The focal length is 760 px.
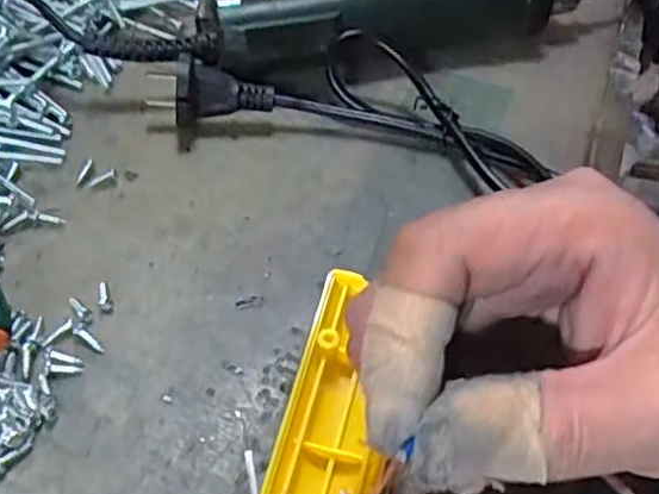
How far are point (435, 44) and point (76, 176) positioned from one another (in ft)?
0.661

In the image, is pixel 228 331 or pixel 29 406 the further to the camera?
pixel 228 331

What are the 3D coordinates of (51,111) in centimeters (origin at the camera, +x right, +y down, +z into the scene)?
(-13.4, -6.6, 36.8)

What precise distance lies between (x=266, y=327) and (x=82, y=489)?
0.089 meters

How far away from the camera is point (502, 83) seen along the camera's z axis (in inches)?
16.00

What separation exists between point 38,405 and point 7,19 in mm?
221

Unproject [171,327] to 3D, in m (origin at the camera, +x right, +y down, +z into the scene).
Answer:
(-0.062, 0.032, 0.293)

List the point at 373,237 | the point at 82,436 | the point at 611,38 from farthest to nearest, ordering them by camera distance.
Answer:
the point at 611,38 → the point at 373,237 → the point at 82,436

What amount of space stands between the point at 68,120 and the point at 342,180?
13.8 cm

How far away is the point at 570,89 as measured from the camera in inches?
16.17

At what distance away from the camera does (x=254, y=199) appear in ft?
1.126

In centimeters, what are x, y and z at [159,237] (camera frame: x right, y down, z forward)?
(-7.3, -0.4, 32.5)

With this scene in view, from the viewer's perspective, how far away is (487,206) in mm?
156

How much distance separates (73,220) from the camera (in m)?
0.328

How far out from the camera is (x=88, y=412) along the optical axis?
0.265 meters

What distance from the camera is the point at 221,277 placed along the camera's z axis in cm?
31.1

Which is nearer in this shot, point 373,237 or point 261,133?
point 373,237

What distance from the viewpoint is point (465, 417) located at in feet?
0.467

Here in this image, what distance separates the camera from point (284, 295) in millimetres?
306

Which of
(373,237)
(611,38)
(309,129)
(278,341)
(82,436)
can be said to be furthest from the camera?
(611,38)

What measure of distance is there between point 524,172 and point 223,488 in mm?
204

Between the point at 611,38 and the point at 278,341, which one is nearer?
the point at 278,341

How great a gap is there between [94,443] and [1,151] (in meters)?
0.159
